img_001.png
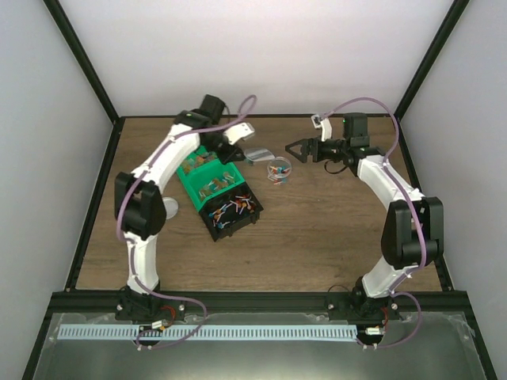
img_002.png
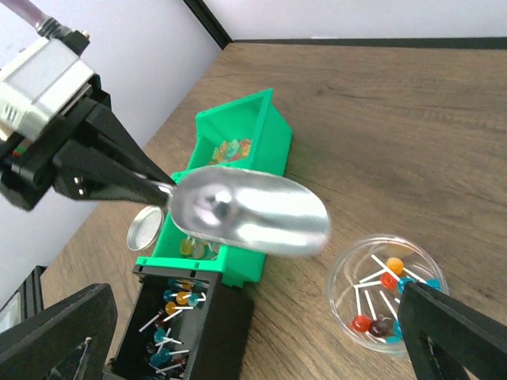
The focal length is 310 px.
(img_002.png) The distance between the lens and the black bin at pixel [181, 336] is 381 millimeters.
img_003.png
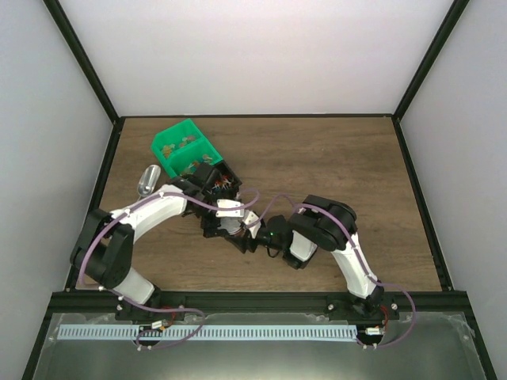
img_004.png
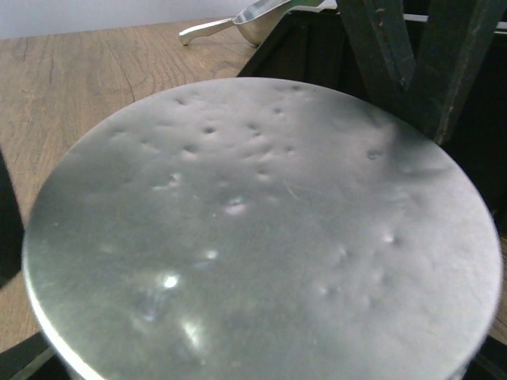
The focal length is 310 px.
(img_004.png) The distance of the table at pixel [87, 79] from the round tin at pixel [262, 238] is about 300 millimeters.
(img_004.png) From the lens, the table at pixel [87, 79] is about 283 millimeters away.
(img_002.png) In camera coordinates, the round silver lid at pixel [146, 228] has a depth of 543 millimeters.
